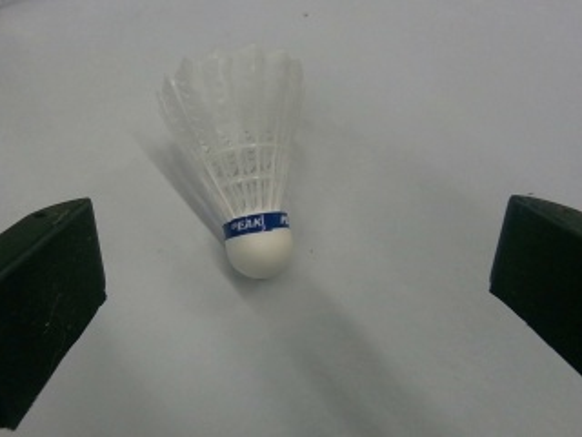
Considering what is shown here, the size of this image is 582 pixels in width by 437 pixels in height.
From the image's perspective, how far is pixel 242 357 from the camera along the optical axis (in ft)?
0.486

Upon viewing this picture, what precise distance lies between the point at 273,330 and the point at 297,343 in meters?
0.010

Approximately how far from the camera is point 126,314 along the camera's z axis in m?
0.151

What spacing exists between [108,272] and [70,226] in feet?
0.307

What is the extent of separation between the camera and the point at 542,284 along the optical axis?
8.0cm

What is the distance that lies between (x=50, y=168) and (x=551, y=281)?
193mm

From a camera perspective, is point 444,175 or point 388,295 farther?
point 444,175

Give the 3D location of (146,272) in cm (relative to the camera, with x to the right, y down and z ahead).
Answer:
(-6.0, 2.2, 16.0)

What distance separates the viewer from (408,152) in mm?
194

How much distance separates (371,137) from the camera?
0.197 meters

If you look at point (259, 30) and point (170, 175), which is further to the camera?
point (259, 30)

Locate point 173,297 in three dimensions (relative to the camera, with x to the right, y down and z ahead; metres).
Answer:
(-0.047, 0.032, 0.156)

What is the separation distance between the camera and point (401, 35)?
23.0 cm

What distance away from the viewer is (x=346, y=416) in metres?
0.142

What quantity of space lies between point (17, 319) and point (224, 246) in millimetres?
109

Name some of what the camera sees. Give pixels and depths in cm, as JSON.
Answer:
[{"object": "shuttlecock", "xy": [248, 173], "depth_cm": 15.4}]

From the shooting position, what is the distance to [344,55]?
0.220m

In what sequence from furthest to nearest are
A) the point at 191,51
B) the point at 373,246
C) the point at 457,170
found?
the point at 191,51, the point at 457,170, the point at 373,246
